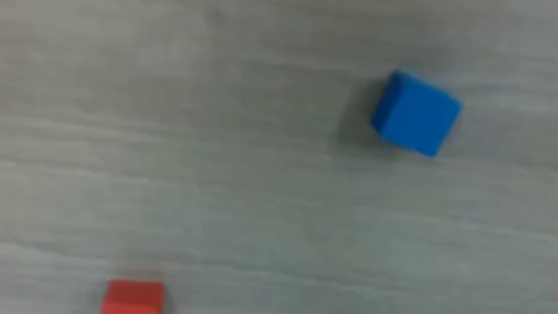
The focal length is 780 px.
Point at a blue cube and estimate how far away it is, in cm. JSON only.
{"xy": [415, 115], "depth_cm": 31.7}
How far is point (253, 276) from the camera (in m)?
0.37
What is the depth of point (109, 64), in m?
0.33
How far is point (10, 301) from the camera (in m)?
0.37
